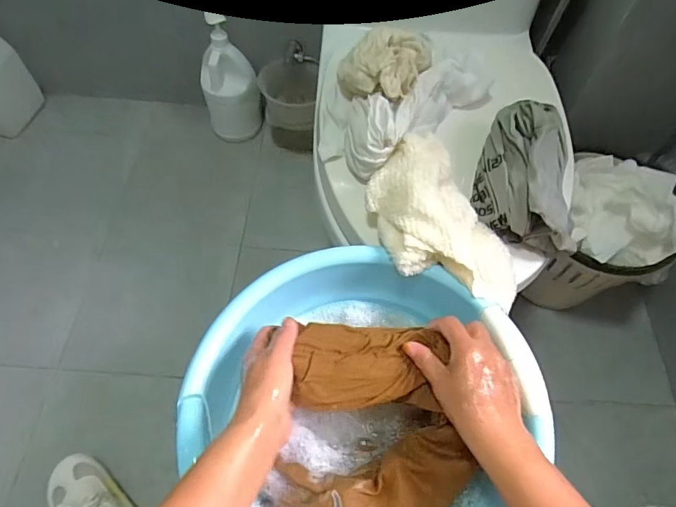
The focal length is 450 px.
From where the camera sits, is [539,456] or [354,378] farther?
[354,378]

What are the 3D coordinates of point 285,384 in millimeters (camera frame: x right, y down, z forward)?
(-46, 115, 399)

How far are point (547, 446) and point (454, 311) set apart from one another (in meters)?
0.16

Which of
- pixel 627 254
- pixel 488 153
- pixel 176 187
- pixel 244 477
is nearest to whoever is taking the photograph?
pixel 244 477

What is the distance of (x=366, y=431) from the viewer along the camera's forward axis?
0.49 meters

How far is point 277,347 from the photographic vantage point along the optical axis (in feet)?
1.37

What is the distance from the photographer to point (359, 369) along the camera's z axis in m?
0.45

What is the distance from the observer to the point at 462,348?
41.6 centimetres

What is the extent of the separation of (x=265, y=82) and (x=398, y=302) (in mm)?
735

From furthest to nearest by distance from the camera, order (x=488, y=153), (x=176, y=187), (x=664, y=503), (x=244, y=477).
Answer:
(x=176, y=187) > (x=664, y=503) > (x=488, y=153) > (x=244, y=477)

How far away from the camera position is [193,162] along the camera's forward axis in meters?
1.11

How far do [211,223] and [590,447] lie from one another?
896mm

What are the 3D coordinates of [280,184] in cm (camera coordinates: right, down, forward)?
(-14.0, -17.0, 111.3)

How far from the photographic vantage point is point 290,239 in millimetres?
1052

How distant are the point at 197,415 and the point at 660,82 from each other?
0.93 m

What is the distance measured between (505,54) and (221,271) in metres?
0.72

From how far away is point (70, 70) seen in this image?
117.2 centimetres

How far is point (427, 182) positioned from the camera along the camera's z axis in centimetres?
49.0

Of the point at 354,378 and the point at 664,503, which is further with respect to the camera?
the point at 664,503

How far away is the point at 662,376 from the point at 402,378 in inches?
29.88

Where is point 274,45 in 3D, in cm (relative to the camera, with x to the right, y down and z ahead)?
(-14.3, -47.5, 103.4)

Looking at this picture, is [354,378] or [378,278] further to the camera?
[378,278]

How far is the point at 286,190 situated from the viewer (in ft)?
3.63
